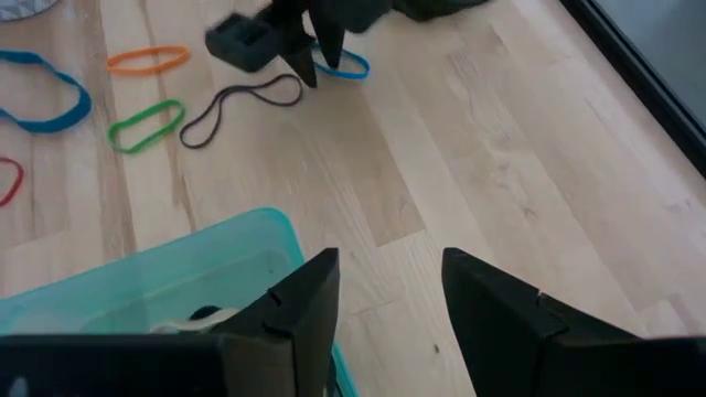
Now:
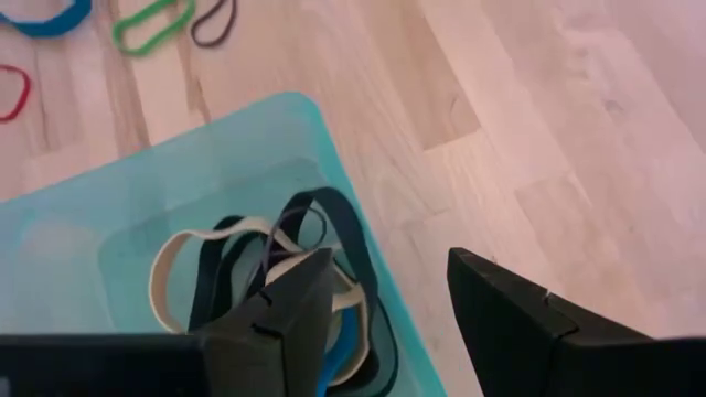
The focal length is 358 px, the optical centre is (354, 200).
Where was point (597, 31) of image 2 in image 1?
[515, 150]
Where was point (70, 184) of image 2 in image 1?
[52, 271]
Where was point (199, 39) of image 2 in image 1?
[186, 141]
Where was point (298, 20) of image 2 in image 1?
[275, 129]
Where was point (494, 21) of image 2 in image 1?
[436, 138]
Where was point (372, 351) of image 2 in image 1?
out of view
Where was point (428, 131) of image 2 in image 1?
[382, 230]
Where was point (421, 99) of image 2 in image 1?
[377, 202]
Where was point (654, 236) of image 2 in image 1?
hidden
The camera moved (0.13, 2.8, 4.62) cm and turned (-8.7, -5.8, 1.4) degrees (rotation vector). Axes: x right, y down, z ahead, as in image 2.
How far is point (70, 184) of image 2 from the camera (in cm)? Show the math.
Same point in image 1: (52, 271)
Lens distortion: small
Corrected for the turn = (52, 271) rotated by (8.7, 5.8, -1.4) degrees = (115, 219)
Disparity in x = 115 − 70 = 45 px
Pixels from centre = 115 − 354 = -239 px
Depth = (focal length × move right − pixels from centre × move ahead) ÷ disparity = (358 × 0.13 − (-239) × 4.62) ÷ 45 = (46.54 − (-1104.18)) ÷ 45 = 1150.72 ÷ 45 = 25.6 cm
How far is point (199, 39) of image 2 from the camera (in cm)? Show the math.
Same point in image 1: (186, 141)
Lens distortion: small
Corrected for the turn = (186, 141) rotated by (8.7, 5.8, -1.4) degrees = (221, 91)
Disparity in y = 91 − 39 = 52 px
Pixels from centre = 91 − 200 = -109 px
Depth = (focal length × move down − pixels from centre × move ahead) ÷ disparity = (358 × 2.8 − (-109) × 4.62) ÷ 52 = (1002.4 − (-503.58)) ÷ 52 = 1505.98 ÷ 52 = 29.0 cm
